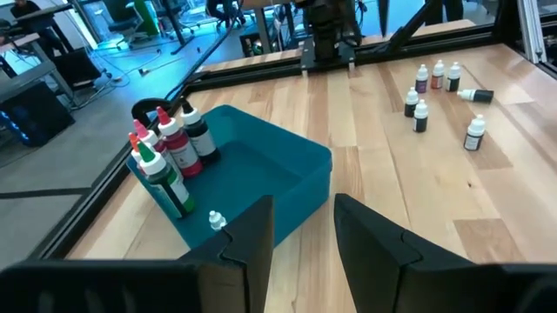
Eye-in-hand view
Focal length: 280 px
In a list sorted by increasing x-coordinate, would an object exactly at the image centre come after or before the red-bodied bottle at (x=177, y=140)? after
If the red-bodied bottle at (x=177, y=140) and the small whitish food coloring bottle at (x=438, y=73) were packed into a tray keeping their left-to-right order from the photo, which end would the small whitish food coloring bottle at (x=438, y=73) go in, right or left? right
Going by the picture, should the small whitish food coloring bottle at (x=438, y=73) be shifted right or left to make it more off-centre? right
